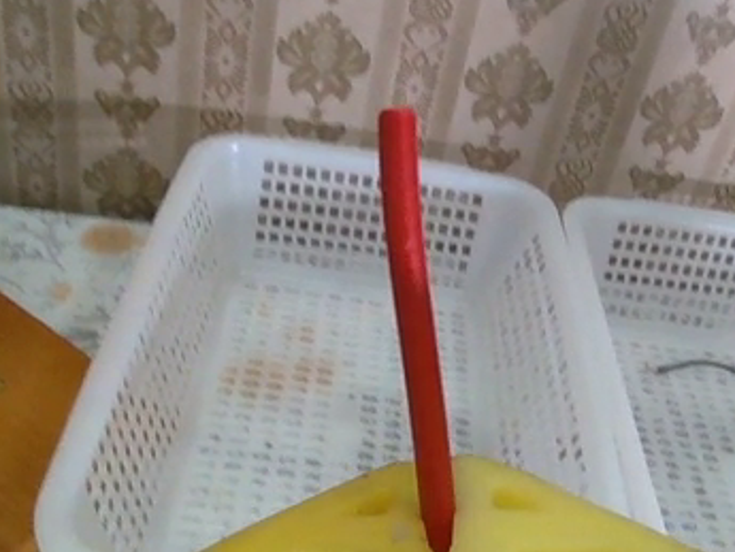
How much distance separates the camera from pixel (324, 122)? 25 inches.
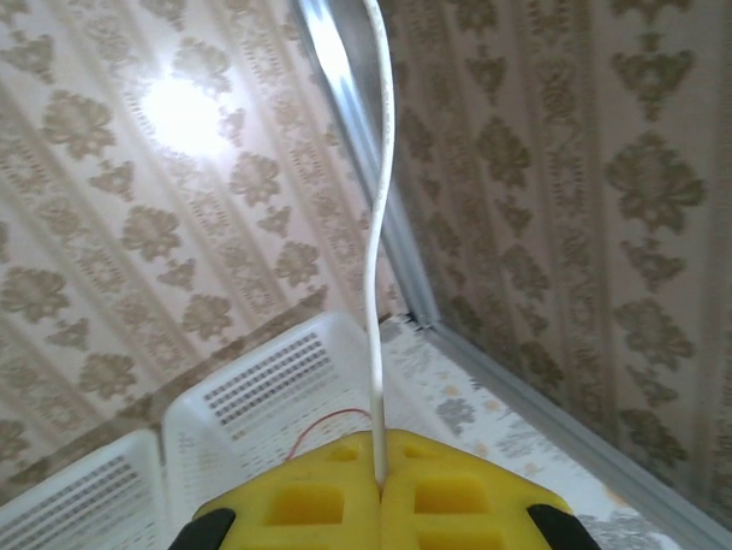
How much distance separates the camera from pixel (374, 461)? 3 inches.
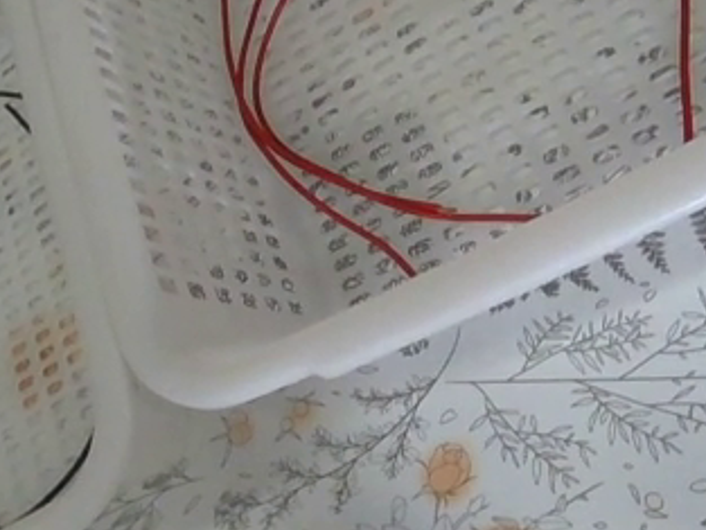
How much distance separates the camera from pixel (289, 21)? 16 inches.
